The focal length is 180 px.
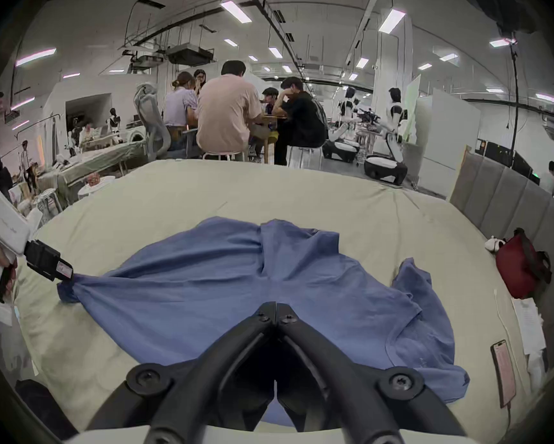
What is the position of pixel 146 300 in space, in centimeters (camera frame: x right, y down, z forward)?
(-22.2, 13.2, 24.0)

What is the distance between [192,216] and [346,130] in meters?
3.737

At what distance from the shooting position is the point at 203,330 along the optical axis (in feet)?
0.709

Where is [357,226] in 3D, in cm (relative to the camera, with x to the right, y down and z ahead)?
(22.8, 1.3, 48.4)

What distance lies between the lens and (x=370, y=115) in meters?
2.139

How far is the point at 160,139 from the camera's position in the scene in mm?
1357

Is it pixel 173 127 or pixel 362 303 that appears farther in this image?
pixel 173 127

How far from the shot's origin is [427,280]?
10.35 inches

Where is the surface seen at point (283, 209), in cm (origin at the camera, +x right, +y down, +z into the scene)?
(2.0, -3.7, 53.9)

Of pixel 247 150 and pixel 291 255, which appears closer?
pixel 291 255

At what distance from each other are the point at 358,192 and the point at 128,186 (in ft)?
3.503

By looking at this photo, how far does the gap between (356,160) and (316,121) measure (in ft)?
7.257

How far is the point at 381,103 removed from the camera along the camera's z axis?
13.383ft

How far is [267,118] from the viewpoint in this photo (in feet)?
5.397

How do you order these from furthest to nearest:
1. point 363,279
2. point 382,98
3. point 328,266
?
point 382,98 → point 328,266 → point 363,279

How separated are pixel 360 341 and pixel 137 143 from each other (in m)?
2.494

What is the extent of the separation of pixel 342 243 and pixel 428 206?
2.105 ft

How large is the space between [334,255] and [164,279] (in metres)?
0.335

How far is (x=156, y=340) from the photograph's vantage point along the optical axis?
18.5 centimetres

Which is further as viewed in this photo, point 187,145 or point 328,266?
point 187,145

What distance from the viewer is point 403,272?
29.4 cm

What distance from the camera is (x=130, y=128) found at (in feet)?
6.220

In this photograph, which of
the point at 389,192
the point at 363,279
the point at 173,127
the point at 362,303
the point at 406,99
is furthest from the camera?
the point at 406,99
